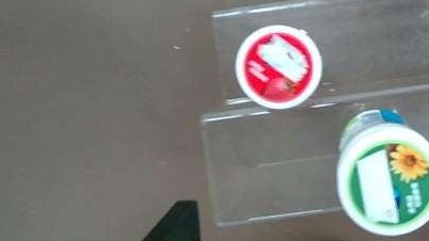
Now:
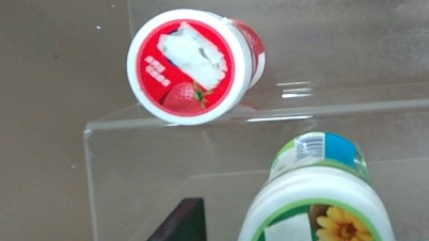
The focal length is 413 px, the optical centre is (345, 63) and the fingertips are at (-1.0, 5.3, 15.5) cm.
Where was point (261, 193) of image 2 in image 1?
[350, 142]
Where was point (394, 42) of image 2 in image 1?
[422, 40]
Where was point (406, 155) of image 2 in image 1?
out of view
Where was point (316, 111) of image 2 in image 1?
[370, 95]
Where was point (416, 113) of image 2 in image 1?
out of view
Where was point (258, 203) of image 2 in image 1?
[350, 147]
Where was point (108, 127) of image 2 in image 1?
[219, 116]
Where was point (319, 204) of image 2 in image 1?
[391, 144]
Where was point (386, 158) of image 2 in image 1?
[426, 127]
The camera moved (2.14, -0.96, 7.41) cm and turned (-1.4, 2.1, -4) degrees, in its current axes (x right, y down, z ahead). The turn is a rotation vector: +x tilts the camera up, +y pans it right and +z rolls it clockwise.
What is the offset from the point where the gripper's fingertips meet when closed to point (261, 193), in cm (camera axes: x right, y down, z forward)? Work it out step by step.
Same point in image 1: (350, 142)
Lens distortion: small
Without the rotation = (350, 142) rotated by (1.4, -2.1, 4) degrees = (330, 131)
Disparity in x = 330 − 261 = 69 px
Pixels from centre = 330 − 345 = -15 px
Depth = (focal length × move right − pixels from centre × move ahead) ÷ disparity = (413 × 2.14 − (-15) × 7.41) ÷ 69 = (883.82 − (-111.15)) ÷ 69 = 994.97 ÷ 69 = 14.4 cm
Right of the camera = (x − centre x) × depth ÷ focal length = (261 − 345) × 14.4 ÷ 413 = -2.9 cm
Down from the camera = (y − centre y) × depth ÷ focal length = (193 − 63) × 14.4 ÷ 413 = 4.5 cm
From the fingertips = (right, down, depth) − fingertips = (-2.9, 4.5, 14.4) − (-1.0, 5.3, 15.5) = (-1.9, -0.8, -1.1) cm
Between the fingers? yes
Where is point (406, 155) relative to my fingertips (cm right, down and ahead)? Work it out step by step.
Same point in image 1: out of view, so can't triangulate
Depth by eye ≈ 22.3 cm
Right of the camera = (x − centre x) × depth ÷ focal length = (406 − 345) × 22.3 ÷ 413 = 3.3 cm
Down from the camera = (y − centre y) × depth ÷ focal length = (155 − 63) × 22.3 ÷ 413 = 5.0 cm
From the fingertips = (right, down, depth) − fingertips = (3.3, 5.0, 22.3) − (-1.0, 5.3, 15.5) = (4.3, -0.3, 6.8) cm
Between the fingers? no
